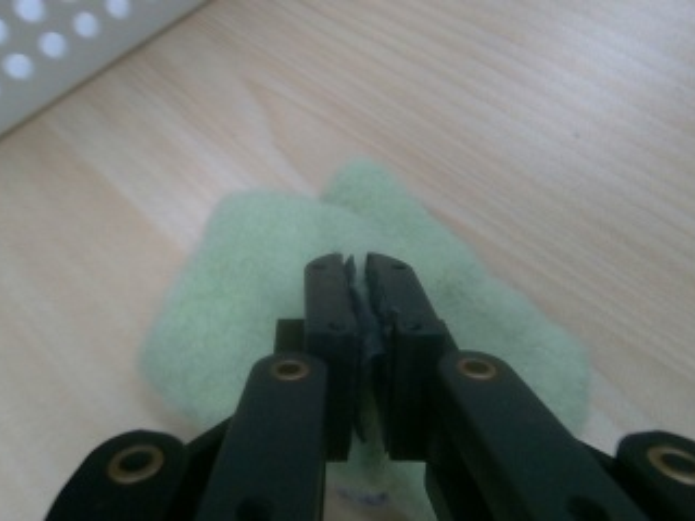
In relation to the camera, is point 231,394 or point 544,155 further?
point 544,155

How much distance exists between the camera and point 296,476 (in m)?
0.05

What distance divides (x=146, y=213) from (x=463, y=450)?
0.14 metres

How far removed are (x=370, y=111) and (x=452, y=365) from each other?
133 millimetres

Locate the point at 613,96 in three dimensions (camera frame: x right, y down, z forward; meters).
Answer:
(0.102, -0.063, 0.190)

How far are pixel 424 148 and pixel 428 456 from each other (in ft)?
0.41

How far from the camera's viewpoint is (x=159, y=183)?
0.17 m

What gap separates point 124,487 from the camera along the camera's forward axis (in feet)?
0.17

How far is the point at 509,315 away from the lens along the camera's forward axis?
0.14 meters

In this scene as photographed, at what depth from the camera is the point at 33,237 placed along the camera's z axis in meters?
0.16

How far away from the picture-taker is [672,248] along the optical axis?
0.16m

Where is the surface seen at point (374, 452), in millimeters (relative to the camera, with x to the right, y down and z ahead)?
(6, 41, 102)

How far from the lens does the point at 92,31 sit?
0.17m

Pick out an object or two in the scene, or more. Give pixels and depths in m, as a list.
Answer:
- green mitten (263, 261): 0.145 m

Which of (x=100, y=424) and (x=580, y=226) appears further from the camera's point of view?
(x=580, y=226)

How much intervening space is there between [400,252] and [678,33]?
0.525ft

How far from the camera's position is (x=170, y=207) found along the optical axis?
0.16 meters

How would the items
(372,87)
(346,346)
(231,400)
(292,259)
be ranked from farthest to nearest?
(372,87), (292,259), (231,400), (346,346)
